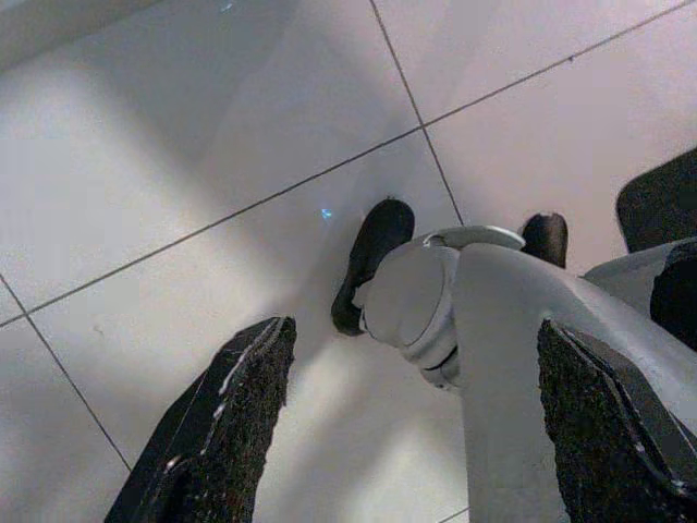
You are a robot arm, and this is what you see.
Input: I need to know: is pixel (349,263) nearer the camera than pixel (199,472) is? (Y/N)
Output: N
Input: At what distance from the camera does pixel (598,131) appear? Give it in cm.
Output: Close to 63.6 centimeters.
Input: Check: pixel (81,268) nearer than 30 centimeters to camera? (Y/N)
Output: N
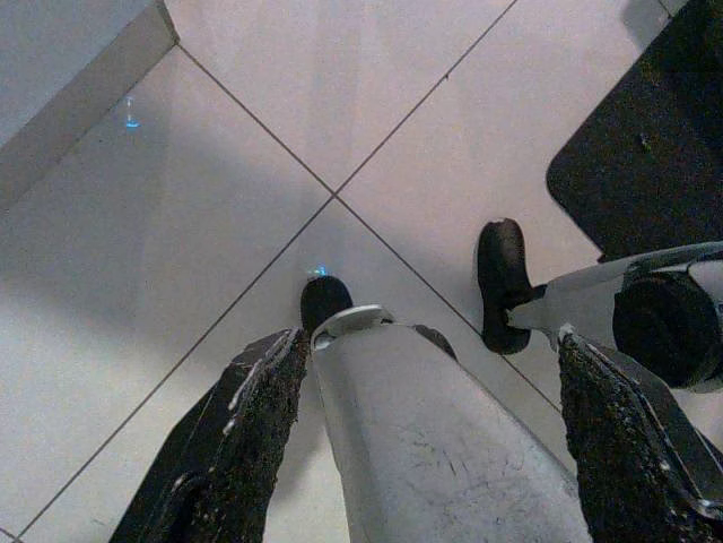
Input: I need to know: is pixel (629,223) nearer the camera than pixel (200,284) is? (Y/N)
Output: N
Input: At what distance from the camera does pixel (26,203) appear? Give it in cm.
Output: Close to 55.6 centimeters.
Input: Check: pixel (121,101) nearer than 30 centimeters to camera? (Y/N)
Output: N
